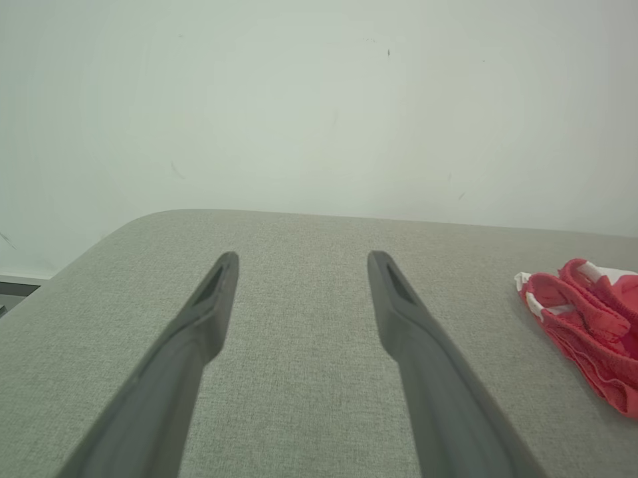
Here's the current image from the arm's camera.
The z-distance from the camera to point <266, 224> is 46.7 cm.
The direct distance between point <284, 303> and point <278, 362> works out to 6.7 cm.
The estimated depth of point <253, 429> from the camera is 20.4 cm.
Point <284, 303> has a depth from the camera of 30.5 cm.
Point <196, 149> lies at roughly 63.3 cm from the camera.
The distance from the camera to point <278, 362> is 24.8 cm.
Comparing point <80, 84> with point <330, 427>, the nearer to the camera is point <330, 427>.
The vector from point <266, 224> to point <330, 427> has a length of 30.8 cm.
